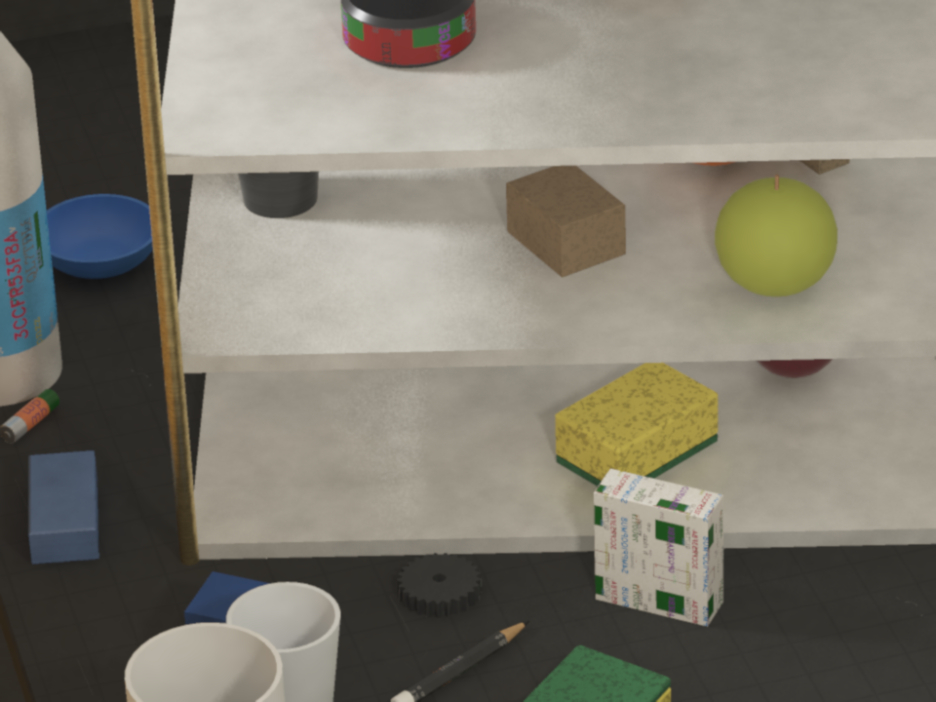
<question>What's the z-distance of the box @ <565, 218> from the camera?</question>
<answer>Roughly 2.67 m from the viewpoint.</answer>
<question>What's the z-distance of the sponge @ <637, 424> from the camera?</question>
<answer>2.73 m.</answer>
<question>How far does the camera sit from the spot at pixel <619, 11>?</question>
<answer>Looks like 2.67 m.</answer>
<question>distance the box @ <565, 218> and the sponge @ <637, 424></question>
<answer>Around 0.15 m, point to point.</answer>
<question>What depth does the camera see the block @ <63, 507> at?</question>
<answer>The depth is 2.72 m.</answer>
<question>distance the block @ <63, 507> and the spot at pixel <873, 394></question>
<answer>Somewhere around 0.55 m.</answer>
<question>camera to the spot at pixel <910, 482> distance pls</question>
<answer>About 2.73 m.</answer>
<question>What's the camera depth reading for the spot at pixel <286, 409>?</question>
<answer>Approximately 2.83 m.</answer>
